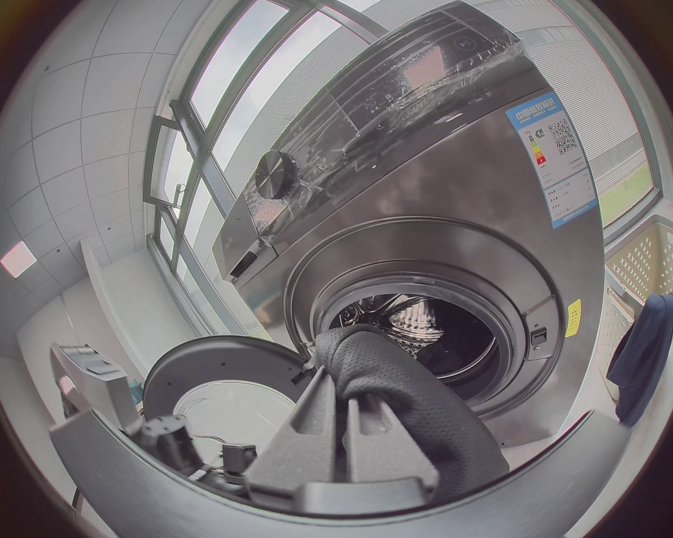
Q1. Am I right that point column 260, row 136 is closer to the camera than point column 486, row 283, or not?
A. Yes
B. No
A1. B.

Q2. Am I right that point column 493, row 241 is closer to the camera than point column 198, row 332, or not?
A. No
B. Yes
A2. B.

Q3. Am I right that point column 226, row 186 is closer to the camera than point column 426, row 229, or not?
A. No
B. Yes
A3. A.

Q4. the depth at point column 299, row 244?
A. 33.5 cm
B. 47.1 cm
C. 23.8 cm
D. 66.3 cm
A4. C.

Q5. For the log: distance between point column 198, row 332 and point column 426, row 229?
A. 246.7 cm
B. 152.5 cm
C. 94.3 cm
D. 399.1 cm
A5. D.

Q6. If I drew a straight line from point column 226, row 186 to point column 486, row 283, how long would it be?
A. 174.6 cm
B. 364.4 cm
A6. A.

